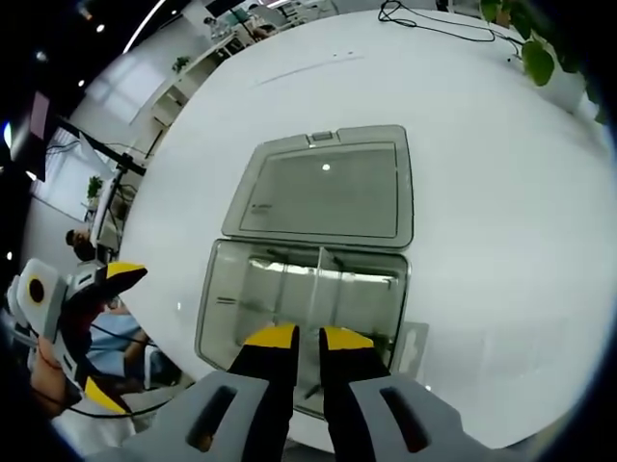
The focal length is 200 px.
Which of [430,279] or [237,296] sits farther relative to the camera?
[237,296]

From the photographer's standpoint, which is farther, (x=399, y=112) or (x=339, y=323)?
(x=399, y=112)

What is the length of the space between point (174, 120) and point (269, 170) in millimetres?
4760

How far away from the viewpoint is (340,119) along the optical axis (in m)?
0.222

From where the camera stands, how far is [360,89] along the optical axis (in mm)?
229

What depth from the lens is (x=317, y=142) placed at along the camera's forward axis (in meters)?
0.189

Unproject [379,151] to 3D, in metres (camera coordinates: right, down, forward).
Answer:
(0.061, -0.074, 0.161)

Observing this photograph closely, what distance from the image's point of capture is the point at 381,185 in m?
0.150

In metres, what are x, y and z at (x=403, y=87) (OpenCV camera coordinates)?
(0.128, -0.203, 0.201)

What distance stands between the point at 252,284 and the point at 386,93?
286 mm

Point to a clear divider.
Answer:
[317, 290]

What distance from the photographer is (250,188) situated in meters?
0.201

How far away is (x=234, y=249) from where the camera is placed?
0.604 feet

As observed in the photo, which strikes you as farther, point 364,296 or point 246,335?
point 246,335

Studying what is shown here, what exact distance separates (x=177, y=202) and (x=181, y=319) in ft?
0.703

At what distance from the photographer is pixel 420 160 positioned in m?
0.166

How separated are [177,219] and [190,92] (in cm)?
378.7

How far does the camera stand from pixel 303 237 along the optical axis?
15.6 centimetres
